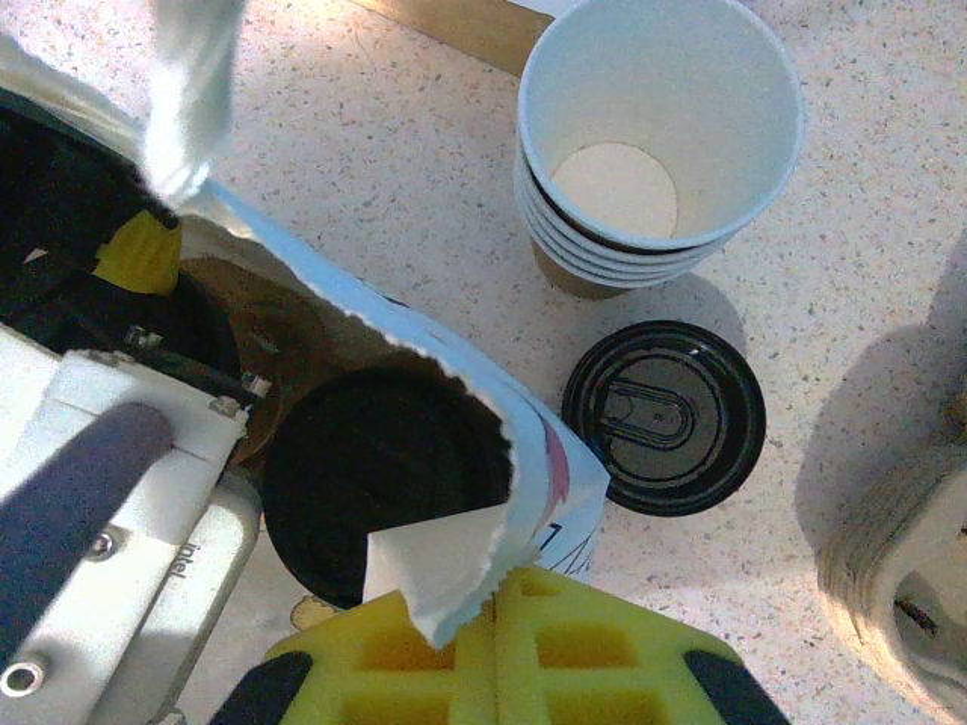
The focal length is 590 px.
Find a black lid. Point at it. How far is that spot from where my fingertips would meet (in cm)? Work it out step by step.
Where the fingertips would meet: pixel (494, 588), depth ≈ 9.3 cm
Black lid: pixel (662, 399), depth ≈ 28.6 cm
Forward = object depth − fingertip depth = 28.6 − 9.3 = 19.3 cm
Right of the fingertips ≈ 8.4 cm
Down from the fingertips ≈ -2.0 cm
Distance = √(forward² + right² + down²) = √(19.3² + 8.4² + (-2.0)²) = 21.1 cm
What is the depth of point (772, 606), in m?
0.301
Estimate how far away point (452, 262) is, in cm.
32.4
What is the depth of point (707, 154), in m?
0.229
